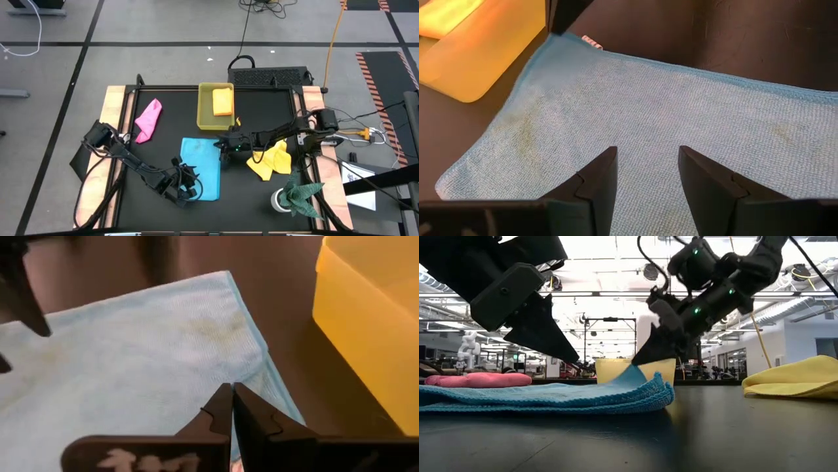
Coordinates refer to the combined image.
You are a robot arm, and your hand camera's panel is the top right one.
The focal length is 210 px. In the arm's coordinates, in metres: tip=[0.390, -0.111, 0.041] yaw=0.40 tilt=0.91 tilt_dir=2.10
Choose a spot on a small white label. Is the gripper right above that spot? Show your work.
Small white label: pixel (592, 43)
Spot straight below the gripper: (657, 185)
Gap right in the image ≈ -0.067 m
Gap up in the image ≈ 0.171 m
Image right, in the arm's axes = (cos(yaw), sin(yaw)) = (cos(0.40), sin(0.40)) = (0.921, 0.389)
Image up, in the arm's axes = (-sin(yaw), cos(yaw)) = (-0.389, 0.921)
Move = gap right · image right + gap up · image up = -0.067 · (0.921, 0.389) + 0.171 · (-0.389, 0.921) = (-0.128, 0.131) m
New position = tip + move = (0.390, -0.111) + (-0.128, 0.131) = (0.262, 0.020) m
Length of the move = √((-0.128)² + 0.131²) = 0.183 m
Lined up (within 0.02 m)? 0.183 ≥ 0.02, so no
